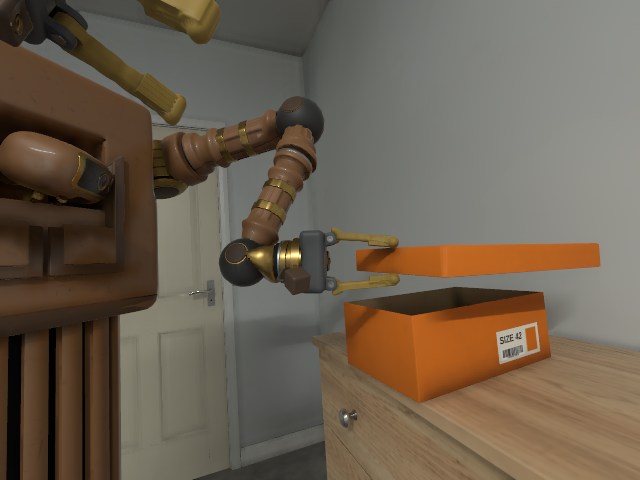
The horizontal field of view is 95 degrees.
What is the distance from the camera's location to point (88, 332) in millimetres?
418

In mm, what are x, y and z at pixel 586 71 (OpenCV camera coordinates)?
(531, -336, 586)

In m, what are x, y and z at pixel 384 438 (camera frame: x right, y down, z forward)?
(0.111, 0.341, 0.506)

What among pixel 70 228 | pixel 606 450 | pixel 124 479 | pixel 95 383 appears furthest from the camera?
pixel 124 479

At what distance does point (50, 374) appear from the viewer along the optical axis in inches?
15.27

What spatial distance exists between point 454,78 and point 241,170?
4.360 ft

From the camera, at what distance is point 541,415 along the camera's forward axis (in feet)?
1.140

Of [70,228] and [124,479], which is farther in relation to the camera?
[124,479]

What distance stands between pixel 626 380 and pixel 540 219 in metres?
0.362

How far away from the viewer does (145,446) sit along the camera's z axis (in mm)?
1541

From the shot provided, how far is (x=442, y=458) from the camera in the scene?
1.255 ft

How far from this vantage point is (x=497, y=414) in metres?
0.356

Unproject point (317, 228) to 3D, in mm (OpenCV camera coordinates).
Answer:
(-17, -76, 1942)

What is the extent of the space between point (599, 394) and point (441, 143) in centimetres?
75.1

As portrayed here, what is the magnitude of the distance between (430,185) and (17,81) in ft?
3.184

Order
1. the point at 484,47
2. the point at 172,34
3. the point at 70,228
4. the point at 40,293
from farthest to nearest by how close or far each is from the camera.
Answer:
the point at 172,34, the point at 484,47, the point at 70,228, the point at 40,293

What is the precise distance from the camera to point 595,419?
1.091 feet

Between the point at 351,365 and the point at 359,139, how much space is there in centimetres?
110.5

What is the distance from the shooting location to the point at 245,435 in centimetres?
172.6

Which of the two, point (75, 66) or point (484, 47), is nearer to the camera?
point (484, 47)

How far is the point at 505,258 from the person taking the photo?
0.366 metres

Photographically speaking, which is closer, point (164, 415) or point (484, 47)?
point (484, 47)

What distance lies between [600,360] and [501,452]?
35.7cm
